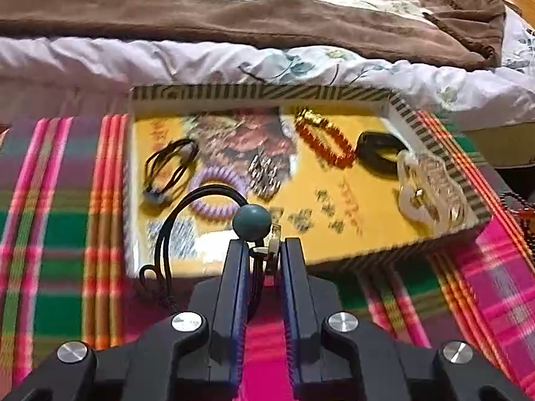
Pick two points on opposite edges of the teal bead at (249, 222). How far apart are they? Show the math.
True span ≈ 1.3 cm
Edges: (232, 218), (270, 228)
Span in pixels = sqrt((270 - 232)^2 + (228 - 218)^2) = 39 px
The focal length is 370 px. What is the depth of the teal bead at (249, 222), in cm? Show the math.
Distance = focal length * true span / span in pixels = 370 * 1.3 / 39 = 12.3 cm
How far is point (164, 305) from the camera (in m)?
0.24
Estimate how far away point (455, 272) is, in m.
0.30
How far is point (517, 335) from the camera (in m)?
0.25
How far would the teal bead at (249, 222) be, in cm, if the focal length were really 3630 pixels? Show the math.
Distance = focal length * true span / span in pixels = 3630 * 1.3 / 39 = 121.0 cm
